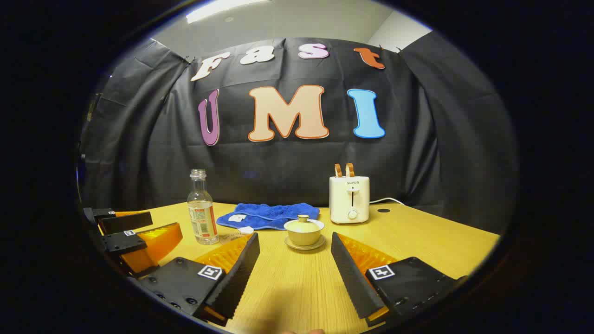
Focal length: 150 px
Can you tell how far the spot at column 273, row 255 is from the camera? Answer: 26.8 cm.
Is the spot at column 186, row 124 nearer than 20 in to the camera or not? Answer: No.
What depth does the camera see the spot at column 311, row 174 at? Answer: 68.5 cm.
